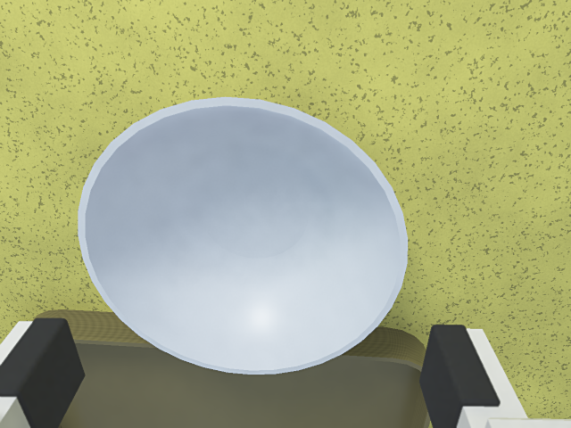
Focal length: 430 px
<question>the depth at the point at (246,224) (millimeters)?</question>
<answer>It's about 226 millimeters away.</answer>
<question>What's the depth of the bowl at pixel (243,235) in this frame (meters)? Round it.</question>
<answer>It's 0.23 meters away.</answer>
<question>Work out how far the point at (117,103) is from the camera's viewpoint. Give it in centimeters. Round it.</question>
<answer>It's about 20 centimeters away.</answer>
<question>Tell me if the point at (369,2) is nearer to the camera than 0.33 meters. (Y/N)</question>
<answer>Y</answer>
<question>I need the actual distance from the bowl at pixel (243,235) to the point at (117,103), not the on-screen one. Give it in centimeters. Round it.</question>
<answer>It's about 9 centimeters.</answer>
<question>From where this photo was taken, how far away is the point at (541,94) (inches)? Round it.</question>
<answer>7 inches or so.</answer>
